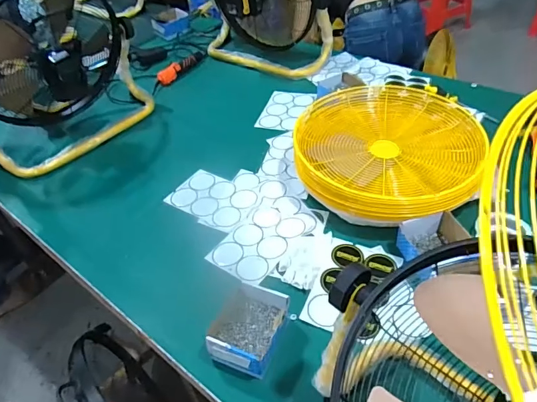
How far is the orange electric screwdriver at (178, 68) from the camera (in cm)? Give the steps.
Edges: (157, 83), (203, 52)
True size parallel to the image plane ≈ 20.3 cm
Size in the image = sqrt((203 - 157)^2 + (83 - 52)^2) = 55 px
Focal length ≈ 420 px
Distance from the camera = focal length * true size / size in the image = 420 * 20.3 / 55 = 155.0 cm
